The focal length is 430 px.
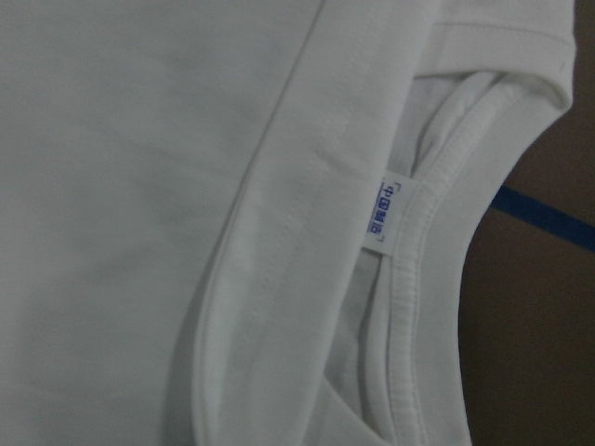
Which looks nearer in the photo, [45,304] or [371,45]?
[45,304]

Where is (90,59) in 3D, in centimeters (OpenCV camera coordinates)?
(-7.1, -5.5, 14.7)

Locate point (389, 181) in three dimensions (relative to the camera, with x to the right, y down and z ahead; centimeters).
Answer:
(3.3, -1.5, 15.8)

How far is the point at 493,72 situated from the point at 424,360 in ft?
0.373

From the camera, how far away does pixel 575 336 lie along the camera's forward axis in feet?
0.540

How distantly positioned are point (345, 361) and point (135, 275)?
77mm

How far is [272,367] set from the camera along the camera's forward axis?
0.142 m

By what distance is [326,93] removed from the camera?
0.155m

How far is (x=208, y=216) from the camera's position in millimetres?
147

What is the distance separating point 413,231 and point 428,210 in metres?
0.010

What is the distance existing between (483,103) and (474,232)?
5.1cm

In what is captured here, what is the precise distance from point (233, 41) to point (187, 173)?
0.051 metres

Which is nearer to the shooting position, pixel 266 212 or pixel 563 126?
pixel 266 212

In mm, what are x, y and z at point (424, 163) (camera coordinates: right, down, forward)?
(47, -22, 161)

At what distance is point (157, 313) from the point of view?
0.141 metres

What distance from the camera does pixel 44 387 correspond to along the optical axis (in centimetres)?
13.4

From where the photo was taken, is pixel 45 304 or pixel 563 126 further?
pixel 563 126

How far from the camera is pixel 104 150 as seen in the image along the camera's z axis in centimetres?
14.5

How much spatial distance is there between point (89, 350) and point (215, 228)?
2.19 inches

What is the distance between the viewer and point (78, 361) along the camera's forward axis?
0.448 feet

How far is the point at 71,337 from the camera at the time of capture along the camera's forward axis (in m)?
0.137
